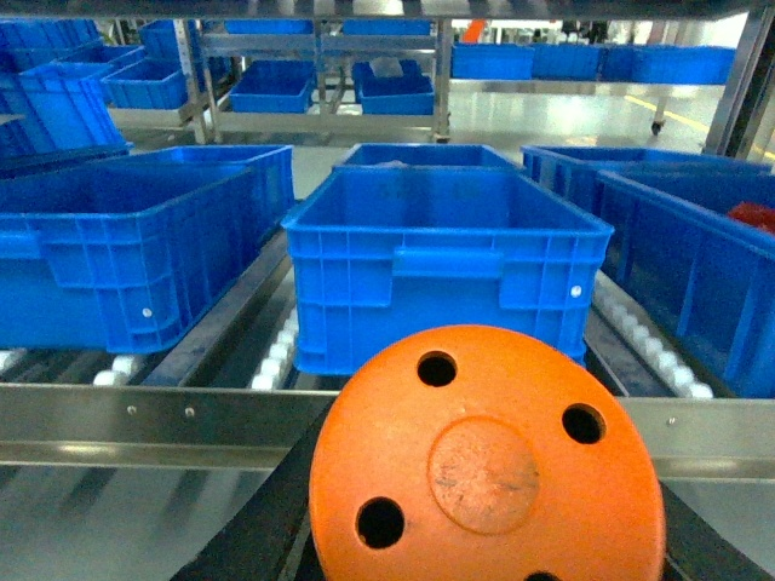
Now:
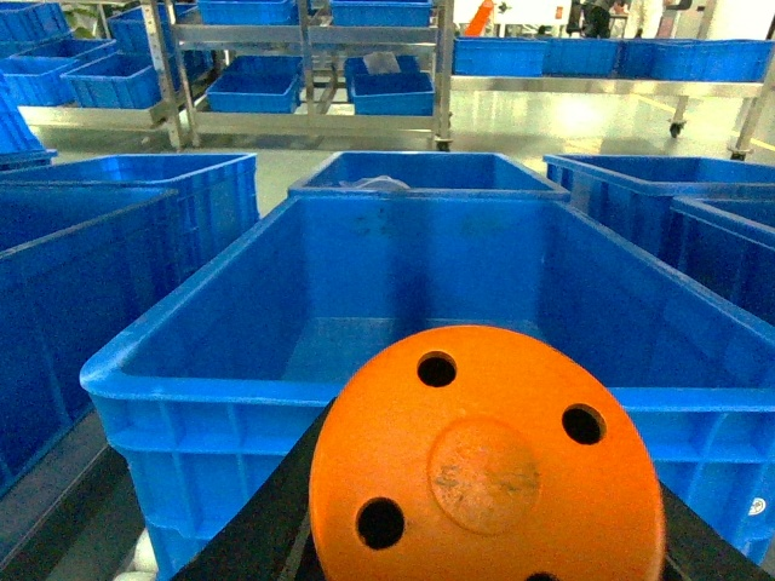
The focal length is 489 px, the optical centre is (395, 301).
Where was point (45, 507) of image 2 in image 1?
[221, 329]
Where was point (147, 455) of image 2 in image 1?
[307, 263]
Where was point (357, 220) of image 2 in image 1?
[381, 187]
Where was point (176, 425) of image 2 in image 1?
[324, 245]
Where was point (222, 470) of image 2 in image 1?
[340, 269]
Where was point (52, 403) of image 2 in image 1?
[204, 288]
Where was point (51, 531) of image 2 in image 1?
[226, 340]
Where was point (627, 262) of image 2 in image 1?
[546, 200]
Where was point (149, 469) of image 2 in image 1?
[307, 271]
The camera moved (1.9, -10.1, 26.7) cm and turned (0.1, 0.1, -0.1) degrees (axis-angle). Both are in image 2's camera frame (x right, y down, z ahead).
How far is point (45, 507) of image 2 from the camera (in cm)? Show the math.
In image 1: (221, 329)
Lens distortion: small
Corrected for the turn = (221, 329) rotated by (-0.1, -0.1, 0.1) degrees = (220, 330)
Parallax in y = 330 − 507 = -177 px
Pixels from centre = 330 − 301 = 29 px
Depth = (focal length × move down − pixels from centre × move ahead) ÷ parallax = (489 × (-10.1) − 29 × 26.7) ÷ (-177) = (-4938.9 − 774.3) ÷ (-177) = -5713.2 ÷ (-177) = 32.3 cm
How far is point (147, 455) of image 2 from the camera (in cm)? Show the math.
In image 1: (307, 263)
Lens distortion: small
Corrected for the turn = (307, 263) rotated by (-0.1, -0.1, 0.1) degrees = (306, 264)
Parallax in y = 264 − 455 = -191 px
Pixels from centre = 264 − 301 = -37 px
Depth = (focal length × move down − pixels from centre × move ahead) ÷ parallax = (489 × (-10.1) − (-37) × 26.7) ÷ (-191) = (-4938.9 − (-987.9)) ÷ (-191) = -3951 ÷ (-191) = 20.7 cm
